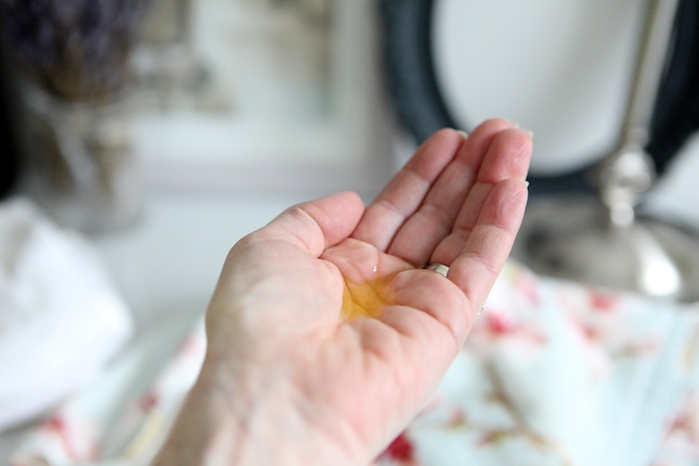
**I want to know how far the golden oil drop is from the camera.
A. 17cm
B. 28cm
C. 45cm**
C. 45cm

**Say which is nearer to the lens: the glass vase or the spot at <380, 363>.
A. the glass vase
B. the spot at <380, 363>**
B. the spot at <380, 363>

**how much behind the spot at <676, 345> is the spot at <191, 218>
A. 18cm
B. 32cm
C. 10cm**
A. 18cm

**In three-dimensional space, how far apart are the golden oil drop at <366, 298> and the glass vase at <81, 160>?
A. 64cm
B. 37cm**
B. 37cm

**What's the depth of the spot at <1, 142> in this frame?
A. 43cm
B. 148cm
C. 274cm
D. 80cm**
D. 80cm

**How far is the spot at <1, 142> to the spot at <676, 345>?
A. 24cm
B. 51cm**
B. 51cm

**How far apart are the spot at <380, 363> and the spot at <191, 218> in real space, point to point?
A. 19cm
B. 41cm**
B. 41cm

